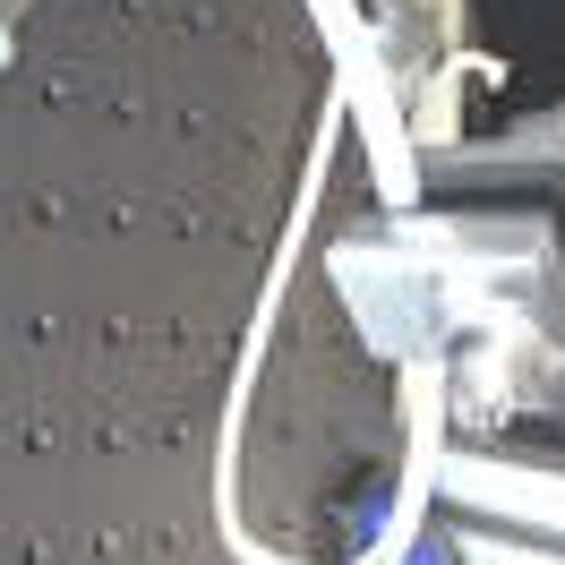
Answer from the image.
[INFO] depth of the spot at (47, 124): 245 millimeters
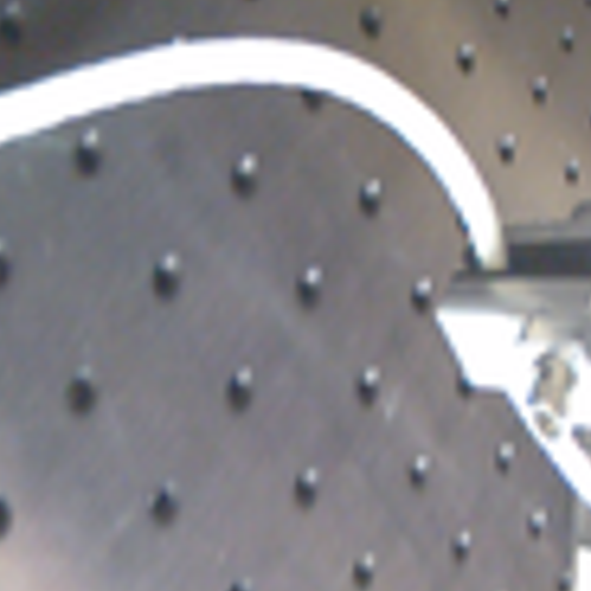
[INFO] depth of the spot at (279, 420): 149 millimeters
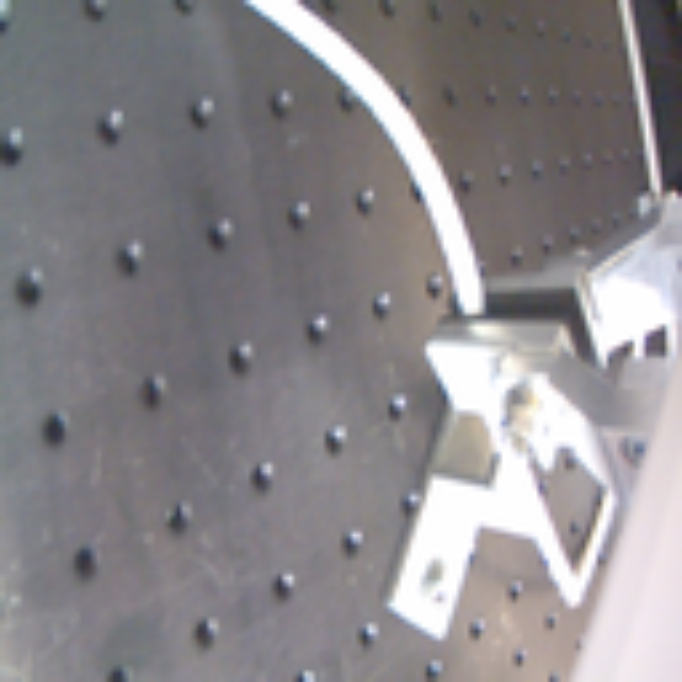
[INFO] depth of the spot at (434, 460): 183 millimeters
